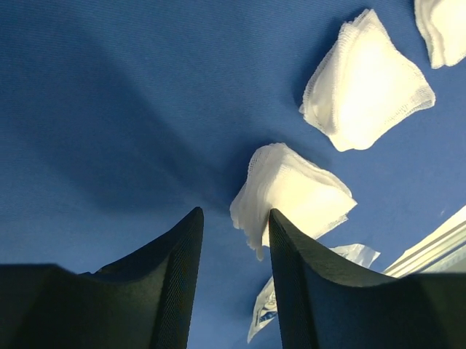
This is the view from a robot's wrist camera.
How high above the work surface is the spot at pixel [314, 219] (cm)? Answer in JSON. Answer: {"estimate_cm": 3.0}
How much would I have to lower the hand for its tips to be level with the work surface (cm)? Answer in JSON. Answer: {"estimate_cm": 2.1}
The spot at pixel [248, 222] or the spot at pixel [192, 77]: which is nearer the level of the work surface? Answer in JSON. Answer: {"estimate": "spot at pixel [192, 77]"}
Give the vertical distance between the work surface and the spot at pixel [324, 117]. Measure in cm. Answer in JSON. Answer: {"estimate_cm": 1.5}
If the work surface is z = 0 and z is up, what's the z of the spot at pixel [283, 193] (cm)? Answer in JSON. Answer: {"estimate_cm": 2.5}
